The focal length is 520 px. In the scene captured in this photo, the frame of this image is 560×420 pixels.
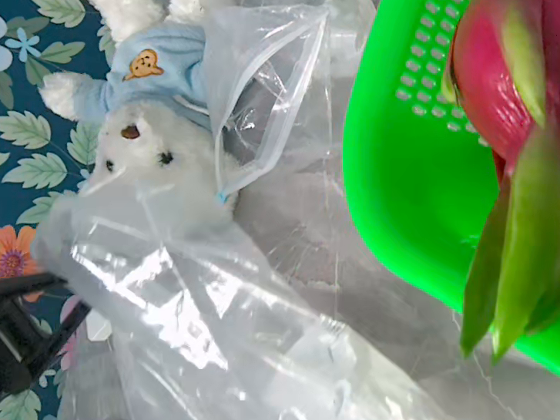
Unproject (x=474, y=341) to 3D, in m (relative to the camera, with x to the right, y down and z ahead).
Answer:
(0.064, 0.040, 0.161)

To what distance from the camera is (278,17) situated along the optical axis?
0.941 ft

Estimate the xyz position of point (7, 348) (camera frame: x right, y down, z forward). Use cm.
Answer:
(-16.3, 8.0, 38.0)

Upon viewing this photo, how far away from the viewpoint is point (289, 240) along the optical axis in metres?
0.432

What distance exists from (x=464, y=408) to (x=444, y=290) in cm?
12.1

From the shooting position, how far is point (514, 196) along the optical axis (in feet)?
0.521

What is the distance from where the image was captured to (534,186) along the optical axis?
157 mm

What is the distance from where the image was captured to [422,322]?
31.2cm

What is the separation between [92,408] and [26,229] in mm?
259

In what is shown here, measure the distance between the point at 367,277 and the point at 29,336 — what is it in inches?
8.81

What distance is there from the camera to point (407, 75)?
247 millimetres

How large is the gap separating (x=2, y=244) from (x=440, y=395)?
2.167ft

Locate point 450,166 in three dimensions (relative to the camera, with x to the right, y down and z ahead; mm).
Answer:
(92, -22, 262)

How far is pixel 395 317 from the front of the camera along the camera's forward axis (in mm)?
330

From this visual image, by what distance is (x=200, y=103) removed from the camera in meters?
0.506

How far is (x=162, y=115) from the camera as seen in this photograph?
471 millimetres

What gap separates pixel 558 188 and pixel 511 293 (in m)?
0.036

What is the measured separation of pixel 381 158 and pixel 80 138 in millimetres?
658
